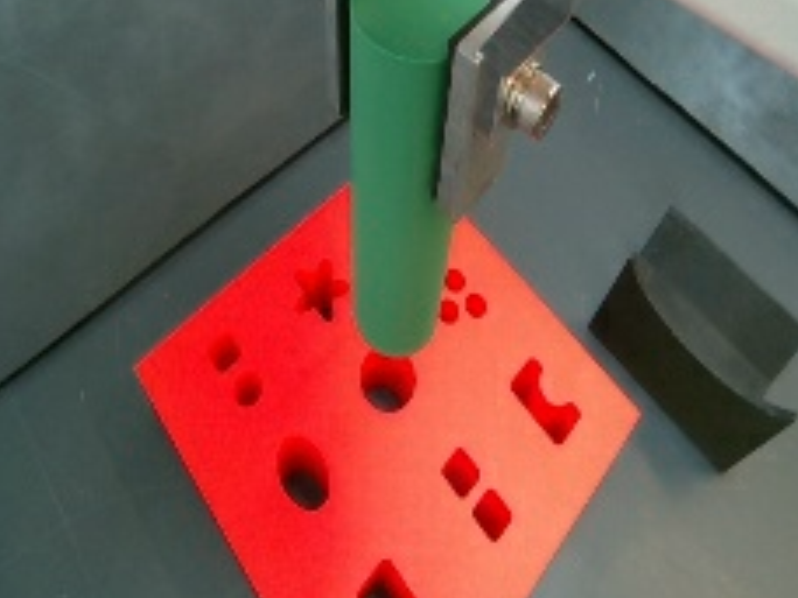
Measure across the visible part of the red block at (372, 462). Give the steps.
Real size: about 22.6 cm
Edges: (247, 570), (547, 313)
Size in the image = sqrt((547 - 247)^2 + (570 - 313)^2) = 395 px
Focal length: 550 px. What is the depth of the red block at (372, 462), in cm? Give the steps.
Depth = focal length * real size / size in the image = 550 * 22.6 / 395 = 31.5 cm
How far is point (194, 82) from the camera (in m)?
0.430
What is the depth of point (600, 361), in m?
0.421
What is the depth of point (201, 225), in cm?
44.1
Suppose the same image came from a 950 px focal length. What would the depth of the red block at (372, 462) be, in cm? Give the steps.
Depth = focal length * real size / size in the image = 950 * 22.6 / 395 = 54.4 cm
